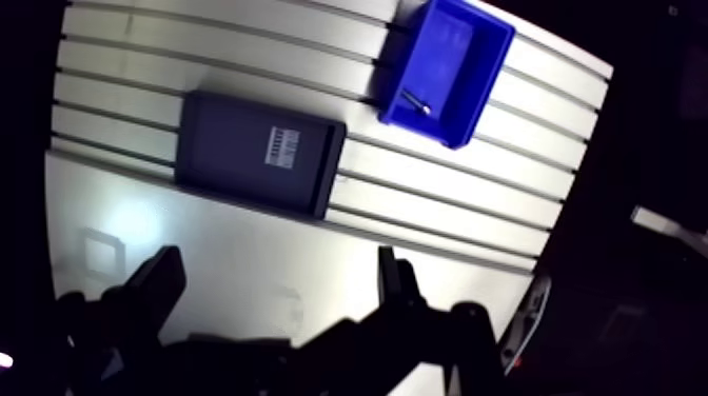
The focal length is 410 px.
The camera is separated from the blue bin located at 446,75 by 48.5 centimetres.
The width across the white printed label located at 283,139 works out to 3.9 centimetres.
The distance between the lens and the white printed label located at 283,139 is 50.8 centimetres.
